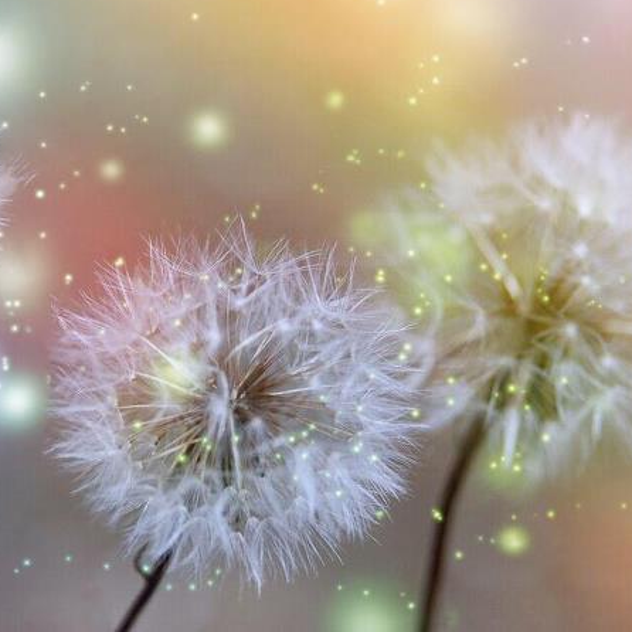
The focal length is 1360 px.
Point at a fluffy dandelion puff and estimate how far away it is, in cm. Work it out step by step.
Location: (233, 407)
Edges: (57, 347), (403, 464)
Apparent size = √((403 - 57)² + (464 - 347)²) = 365 px
Real size ≈ 4.0 cm
Distance = focal length × real size / apparent size = 1360 × 4.0 / 365 = 14.9 cm
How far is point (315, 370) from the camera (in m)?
0.15
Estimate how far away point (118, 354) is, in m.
0.15
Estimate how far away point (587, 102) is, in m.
0.15
